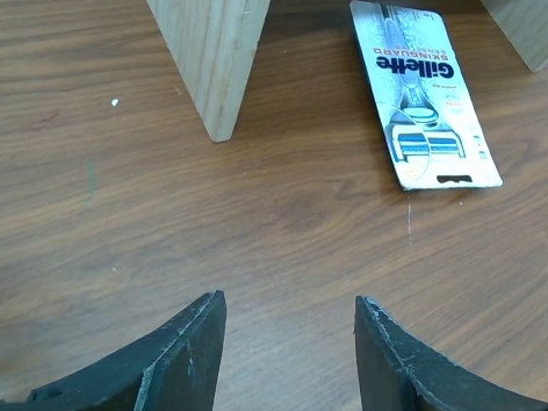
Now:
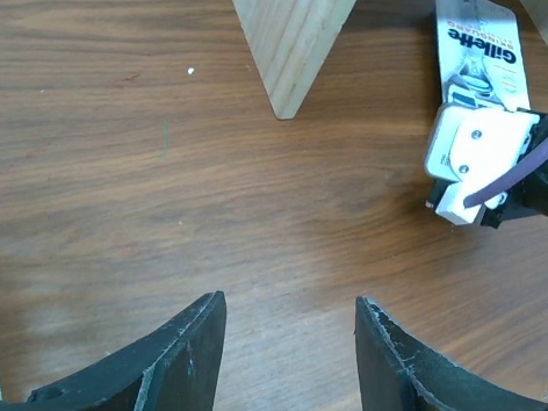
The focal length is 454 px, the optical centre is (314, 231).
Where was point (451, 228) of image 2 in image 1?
[408, 235]
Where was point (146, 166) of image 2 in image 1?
[72, 212]
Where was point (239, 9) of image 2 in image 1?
[163, 29]
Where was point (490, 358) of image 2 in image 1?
hidden
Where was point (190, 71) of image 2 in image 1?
[114, 102]
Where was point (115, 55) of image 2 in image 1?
[29, 95]
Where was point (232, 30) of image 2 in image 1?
[158, 52]
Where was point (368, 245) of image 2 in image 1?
[320, 265]
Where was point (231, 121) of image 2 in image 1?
[163, 151]
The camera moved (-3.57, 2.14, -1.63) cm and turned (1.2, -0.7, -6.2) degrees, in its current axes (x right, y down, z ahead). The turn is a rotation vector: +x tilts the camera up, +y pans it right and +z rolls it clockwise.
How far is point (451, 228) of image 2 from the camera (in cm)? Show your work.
Match in image 1: (408, 235)
Lens distortion: small
Without the rotation = (408, 235) rotated by (-1.2, 0.7, 6.2) degrees = (412, 255)
Disparity in x = 412 − 451 = -39 px
Pixels from centre = 412 − 314 = 98 px
Depth = (focal length × move right − pixels from centre × move ahead) ÷ disparity = (454 × (-3.57) − 98 × (-1.63)) ÷ (-39) = (-1620.78 − (-159.74)) ÷ (-39) = -1461.04 ÷ (-39) = 37.5 cm
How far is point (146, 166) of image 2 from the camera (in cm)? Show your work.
Match in image 1: (72, 212)
Lens distortion: small
Without the rotation = (72, 212) rotated by (-1.2, 0.7, 6.2) degrees = (82, 196)
Disparity in x = 82 − 146 = -64 px
Pixels from centre = 82 − 314 = -232 px
Depth = (focal length × move right − pixels from centre × move ahead) ÷ disparity = (454 × (-3.57) − (-232) × (-1.63)) ÷ (-64) = (-1620.78 − 378.16) ÷ (-64) = -1998.94 ÷ (-64) = 31.2 cm
